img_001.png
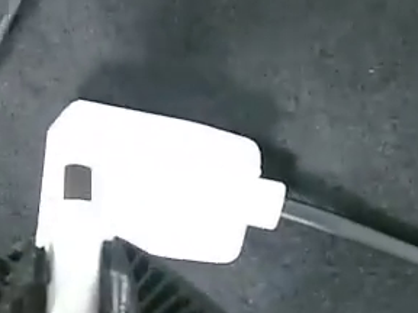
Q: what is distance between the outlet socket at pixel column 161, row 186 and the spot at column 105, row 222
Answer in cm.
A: 1.8
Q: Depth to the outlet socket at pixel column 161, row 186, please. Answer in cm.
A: 14.9
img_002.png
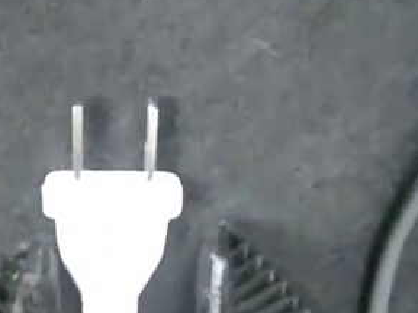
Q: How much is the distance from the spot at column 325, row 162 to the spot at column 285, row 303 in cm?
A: 3.2
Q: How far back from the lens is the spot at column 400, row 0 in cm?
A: 12.2
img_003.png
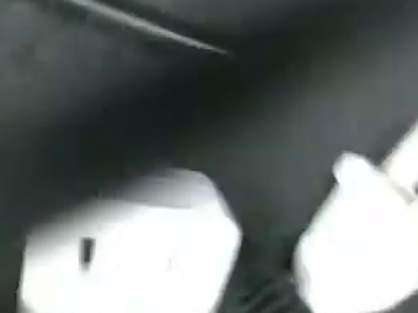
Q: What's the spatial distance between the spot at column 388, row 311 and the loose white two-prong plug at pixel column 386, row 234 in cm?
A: 1.7
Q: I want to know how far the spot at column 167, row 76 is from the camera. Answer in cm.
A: 10.2
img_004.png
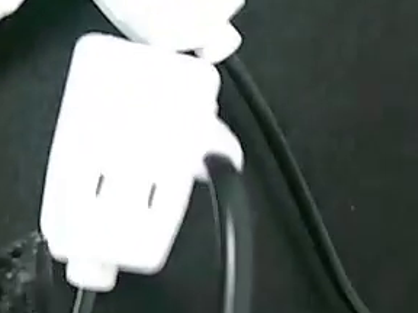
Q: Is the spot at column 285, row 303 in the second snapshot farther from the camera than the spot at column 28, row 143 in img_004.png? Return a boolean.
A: False
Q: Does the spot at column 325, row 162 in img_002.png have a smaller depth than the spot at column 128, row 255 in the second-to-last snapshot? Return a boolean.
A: False
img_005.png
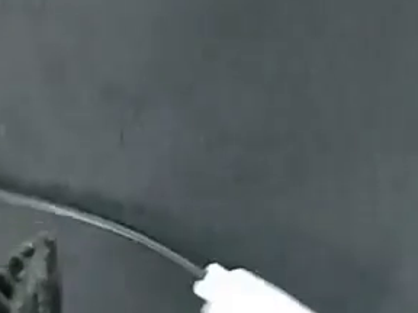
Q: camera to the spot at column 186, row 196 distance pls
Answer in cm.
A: 18.8
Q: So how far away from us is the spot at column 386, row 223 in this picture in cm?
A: 20.2
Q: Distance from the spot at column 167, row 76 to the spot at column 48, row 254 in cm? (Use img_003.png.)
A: 3.5
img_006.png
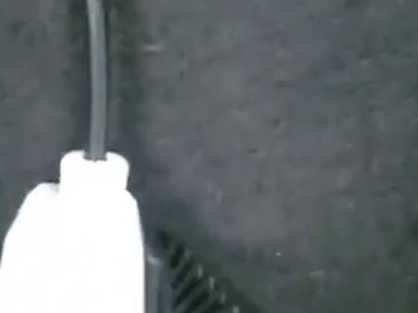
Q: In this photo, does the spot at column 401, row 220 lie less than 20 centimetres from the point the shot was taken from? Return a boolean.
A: True
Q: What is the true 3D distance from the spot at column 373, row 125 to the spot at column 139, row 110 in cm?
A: 3.9
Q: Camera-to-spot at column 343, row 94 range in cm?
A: 11.2
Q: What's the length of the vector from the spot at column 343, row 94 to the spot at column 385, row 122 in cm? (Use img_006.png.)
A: 0.9
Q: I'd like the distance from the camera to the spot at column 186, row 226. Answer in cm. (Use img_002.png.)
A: 13.1
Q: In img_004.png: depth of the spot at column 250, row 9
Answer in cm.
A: 16.7
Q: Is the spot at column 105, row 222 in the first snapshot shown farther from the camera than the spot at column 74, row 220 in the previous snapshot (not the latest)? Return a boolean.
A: False
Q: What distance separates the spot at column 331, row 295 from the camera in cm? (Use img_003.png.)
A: 12.4
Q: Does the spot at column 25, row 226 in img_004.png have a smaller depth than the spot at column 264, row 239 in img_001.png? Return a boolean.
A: True
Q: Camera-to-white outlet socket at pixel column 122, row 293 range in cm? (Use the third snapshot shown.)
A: 10.8
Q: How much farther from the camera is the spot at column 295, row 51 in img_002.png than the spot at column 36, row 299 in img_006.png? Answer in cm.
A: 2.0
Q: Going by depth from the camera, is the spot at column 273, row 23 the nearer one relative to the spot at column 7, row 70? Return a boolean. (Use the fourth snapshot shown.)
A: False
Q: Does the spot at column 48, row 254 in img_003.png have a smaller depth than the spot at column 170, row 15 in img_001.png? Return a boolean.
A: True
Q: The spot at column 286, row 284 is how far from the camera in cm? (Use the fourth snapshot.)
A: 17.0
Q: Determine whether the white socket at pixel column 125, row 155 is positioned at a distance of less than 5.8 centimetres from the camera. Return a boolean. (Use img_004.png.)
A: False
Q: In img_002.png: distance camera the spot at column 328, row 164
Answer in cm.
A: 13.1
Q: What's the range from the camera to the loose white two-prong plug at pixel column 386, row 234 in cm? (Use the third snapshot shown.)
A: 11.9
